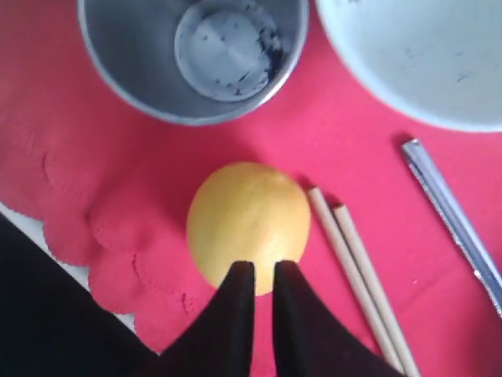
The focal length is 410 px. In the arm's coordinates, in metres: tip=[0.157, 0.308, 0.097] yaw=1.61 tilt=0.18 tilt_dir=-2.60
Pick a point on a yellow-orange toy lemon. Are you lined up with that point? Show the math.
Yellow-orange toy lemon: pixel (249, 213)
Where the gripper would land: (274, 231)
Offset right in the image ~ -0.011 m
Offset up in the image ~ 0.007 m
Image right, in the arm's axes = (cos(yaw), sin(yaw)) = (cos(1.61), sin(1.61)) = (-0.039, 0.999)
Image up, in the arm's axes = (-sin(yaw), cos(yaw)) = (-0.999, -0.039)
Move = offset right * image right + offset up * image up = -0.011 * (-0.039, 0.999) + 0.007 * (-0.999, -0.039) = (-0.007, -0.011) m
Target = tip + move = (0.157, 0.308) + (-0.007, -0.011) = (0.150, 0.297) m
Distance to move = sqrt((-0.007)**2 + (-0.011)**2) = 0.013 m
Lined up (within 0.02 m)? 0.013 < 0.02, so yes
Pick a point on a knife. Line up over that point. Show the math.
Knife: pixel (422, 167)
Where the gripper would land: (274, 231)
Offset right in the image ~ 0.075 m
Offset up in the image ~ 0.020 m
Image right, in the arm's axes = (cos(yaw), sin(yaw)) = (cos(1.61), sin(1.61)) = (-0.039, 0.999)
Image up, in the arm's axes = (-sin(yaw), cos(yaw)) = (-0.999, -0.039)
Move = offset right * image right + offset up * image up = 0.075 * (-0.039, 0.999) + 0.020 * (-0.999, -0.039) = (-0.023, 0.074) m
Target = tip + move = (0.157, 0.308) + (-0.023, 0.074) = (0.134, 0.382) m
Distance to move = sqrt((-0.023)**2 + 0.074**2) = 0.077 m
Lined up to begin with (within 0.02 m)? 0.077 >= 0.02, so no
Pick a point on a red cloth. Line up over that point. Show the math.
Red cloth: pixel (110, 176)
Where the gripper would land: (274, 231)
Offset right in the image ~ -0.092 m
Offset up in the image ~ 0.011 m
Image right, in the arm's axes = (cos(yaw), sin(yaw)) = (cos(1.61), sin(1.61)) = (-0.039, 0.999)
Image up, in the arm's axes = (-sin(yaw), cos(yaw)) = (-0.999, -0.039)
Move = offset right * image right + offset up * image up = -0.092 * (-0.039, 0.999) + 0.011 * (-0.999, -0.039) = (-0.007, -0.092) m
Target = tip + move = (0.157, 0.308) + (-0.007, -0.092) = (0.150, 0.216) m
Distance to move = sqrt((-0.007)**2 + (-0.092)**2) = 0.092 m
Lined up to begin with (within 0.02 m)? 0.092 >= 0.02, so no
